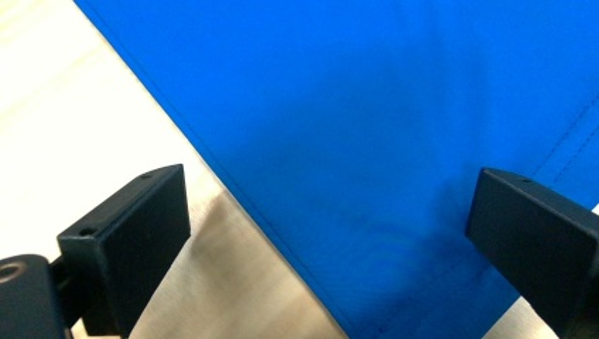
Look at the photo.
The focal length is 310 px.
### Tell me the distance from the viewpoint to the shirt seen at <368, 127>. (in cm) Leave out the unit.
10.0

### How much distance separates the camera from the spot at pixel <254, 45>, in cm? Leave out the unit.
11.0

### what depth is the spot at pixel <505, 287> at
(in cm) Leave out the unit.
8.5

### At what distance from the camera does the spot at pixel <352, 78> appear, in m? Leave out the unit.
0.105

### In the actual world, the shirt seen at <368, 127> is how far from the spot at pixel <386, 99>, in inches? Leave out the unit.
0.5

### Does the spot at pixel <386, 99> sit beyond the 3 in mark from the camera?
yes

